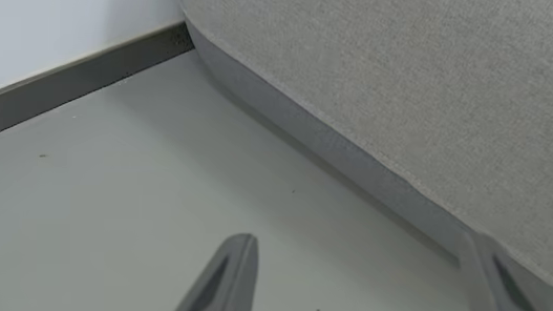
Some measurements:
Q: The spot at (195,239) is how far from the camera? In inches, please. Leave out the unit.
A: 20.0
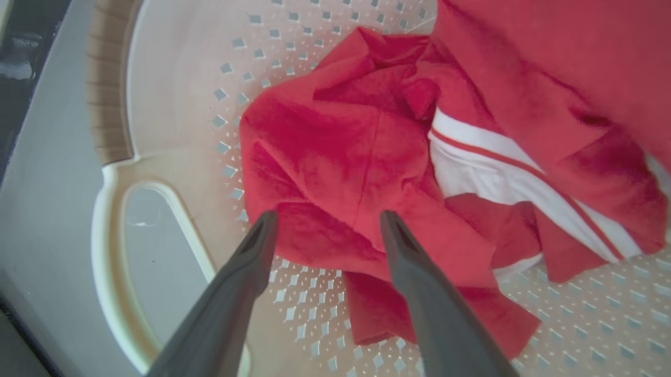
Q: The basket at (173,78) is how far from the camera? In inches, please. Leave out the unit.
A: 4.3
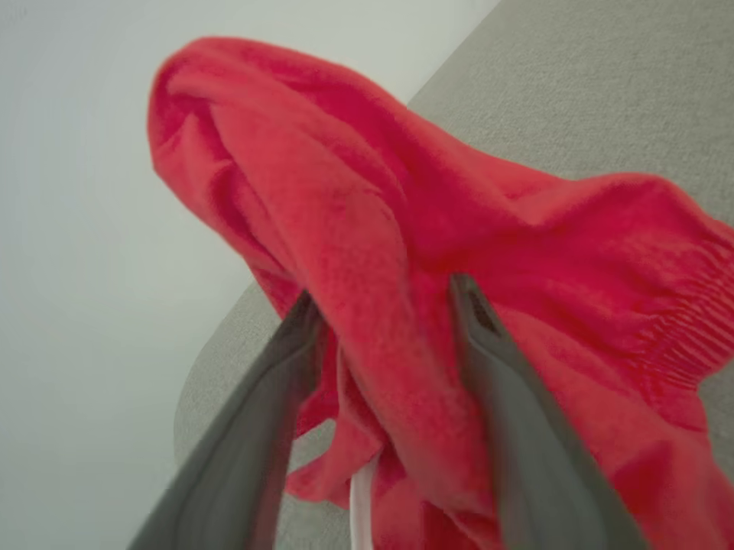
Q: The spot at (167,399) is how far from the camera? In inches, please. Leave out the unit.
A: 16.6
